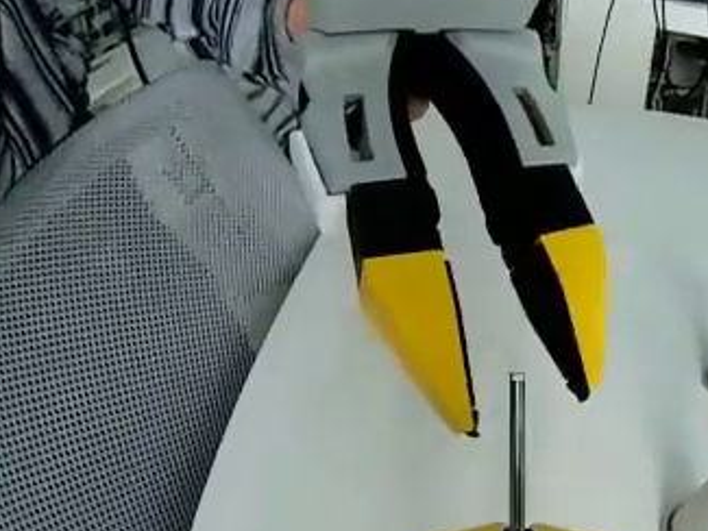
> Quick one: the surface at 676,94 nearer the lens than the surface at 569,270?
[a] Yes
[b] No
[b] No
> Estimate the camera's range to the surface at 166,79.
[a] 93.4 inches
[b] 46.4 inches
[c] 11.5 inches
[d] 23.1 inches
[c] 11.5 inches
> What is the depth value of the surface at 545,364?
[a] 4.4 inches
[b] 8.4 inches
[b] 8.4 inches
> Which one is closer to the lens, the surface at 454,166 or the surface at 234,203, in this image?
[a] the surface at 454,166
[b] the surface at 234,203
[b] the surface at 234,203
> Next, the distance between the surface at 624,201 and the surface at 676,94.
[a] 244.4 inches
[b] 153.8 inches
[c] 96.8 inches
[c] 96.8 inches
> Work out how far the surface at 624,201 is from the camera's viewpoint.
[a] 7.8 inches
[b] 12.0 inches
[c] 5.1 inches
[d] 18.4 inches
[b] 12.0 inches
